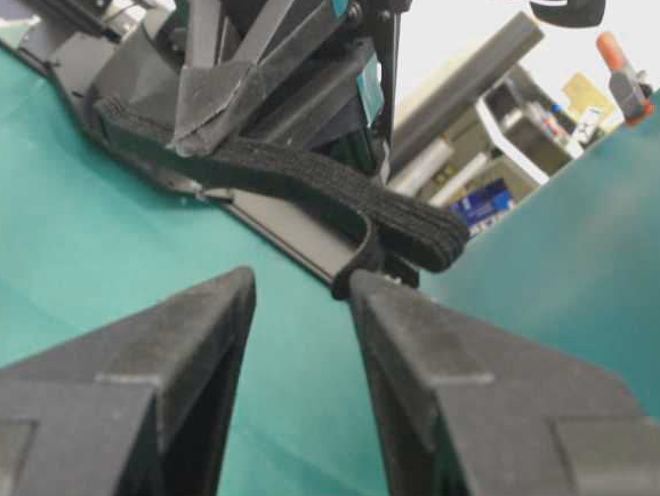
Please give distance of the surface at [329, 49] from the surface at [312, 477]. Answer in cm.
I'd say 38.2 centimetres.
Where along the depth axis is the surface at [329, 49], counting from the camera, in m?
The surface at [329, 49] sits about 0.248 metres away.
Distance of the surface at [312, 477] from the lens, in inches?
Roughly 21.6 inches.
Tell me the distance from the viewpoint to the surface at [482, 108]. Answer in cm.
It's roughly 257.4 centimetres from the lens.
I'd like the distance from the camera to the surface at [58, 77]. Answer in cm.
It's 68.2 centimetres away.
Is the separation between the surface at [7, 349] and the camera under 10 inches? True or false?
False
